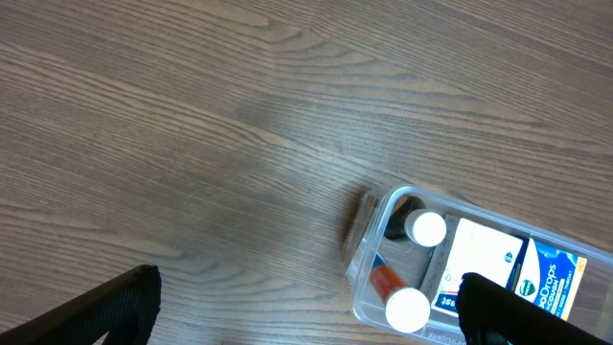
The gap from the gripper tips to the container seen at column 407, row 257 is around 31.8 centimeters.
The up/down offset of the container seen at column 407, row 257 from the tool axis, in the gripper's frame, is 18.7 centimeters down.
